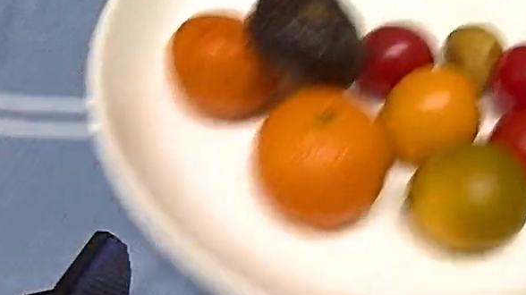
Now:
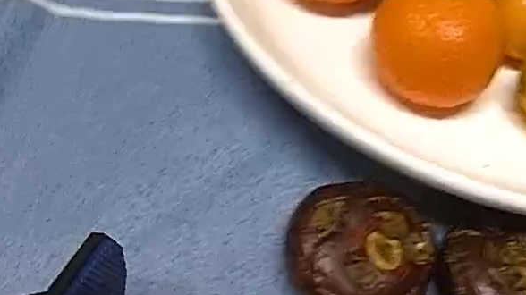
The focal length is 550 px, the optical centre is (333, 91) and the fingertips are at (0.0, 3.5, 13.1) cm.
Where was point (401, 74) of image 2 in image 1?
[282, 196]
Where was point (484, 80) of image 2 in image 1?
[373, 191]
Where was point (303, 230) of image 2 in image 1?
out of view
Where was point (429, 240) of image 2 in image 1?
out of view
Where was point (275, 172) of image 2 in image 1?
[168, 293]
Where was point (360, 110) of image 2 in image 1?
[235, 242]
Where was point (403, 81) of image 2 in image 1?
[286, 202]
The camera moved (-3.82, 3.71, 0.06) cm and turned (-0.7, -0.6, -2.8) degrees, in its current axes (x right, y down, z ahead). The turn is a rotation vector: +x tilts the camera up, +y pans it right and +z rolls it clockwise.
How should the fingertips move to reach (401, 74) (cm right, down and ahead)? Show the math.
Same point in image 1: (282, 196)
Lens distortion: small
With the camera's turn undone = (282, 196) rotated by (0.7, 0.6, 2.8) degrees = (283, 186)
Shift in x = 283 - 401 = -118 px
Pixels from centre = 283 - 333 = -50 px
Depth = (focal length * move right - pixels from centre * move ahead) / shift = (550 * (-3.82) - (-50) * 0.06) / (-118) = (-2101 - (-3)) / (-118) = -2098 / (-118) = 17.8 cm
Right of the camera = (x - centre x) * depth / focal length = (401 - 333) * 17.8 / 550 = 2.2 cm
Down from the camera = (y - centre y) * depth / focal length = (74 - 91) * 17.8 / 550 = -0.6 cm
Offset = (right, down, depth) - fingertips = (2.2, -0.6, 17.8) - (0.0, 3.5, 13.1) = (2.2, -4.1, 4.7) cm
If I closed now, would that point be between the fingertips? no
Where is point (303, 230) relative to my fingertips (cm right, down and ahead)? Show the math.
Same point in image 1: out of view, so can't triangulate
Depth ≈ 13.9 cm
Right of the camera = (x - centre x) * depth / focal length = (303 - 333) * 13.9 / 550 = -0.8 cm
Down from the camera = (y - centre y) * depth / focal length = (230 - 91) * 13.9 / 550 = 3.5 cm
Offset = (right, down, depth) - fingertips = (-0.8, 3.5, 13.9) - (0.0, 3.5, 13.1) = (-0.8, 0.0, 0.8) cm
If I closed now, would that point be between the fingertips? maybe
